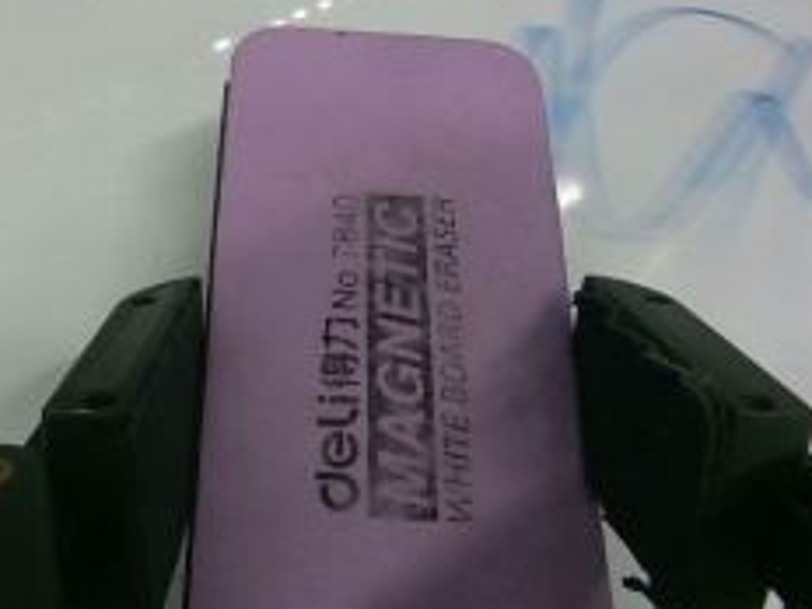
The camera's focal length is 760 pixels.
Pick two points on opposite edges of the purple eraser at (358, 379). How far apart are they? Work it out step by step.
True size ~ 4.3 cm
Edges: (208, 379), (572, 379)
Size in the image = 572 - 208 = 364 px
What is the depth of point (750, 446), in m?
0.066
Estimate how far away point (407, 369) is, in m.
0.089
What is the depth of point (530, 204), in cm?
9.9
